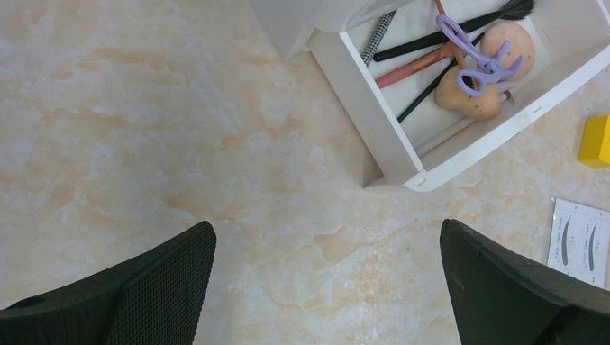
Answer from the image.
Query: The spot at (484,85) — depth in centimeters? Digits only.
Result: 30.9
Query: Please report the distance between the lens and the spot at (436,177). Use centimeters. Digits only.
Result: 27.5
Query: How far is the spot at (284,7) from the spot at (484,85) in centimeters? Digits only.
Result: 17.0
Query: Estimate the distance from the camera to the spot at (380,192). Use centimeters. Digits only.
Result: 33.2
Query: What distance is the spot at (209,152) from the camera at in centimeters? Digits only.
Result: 31.4
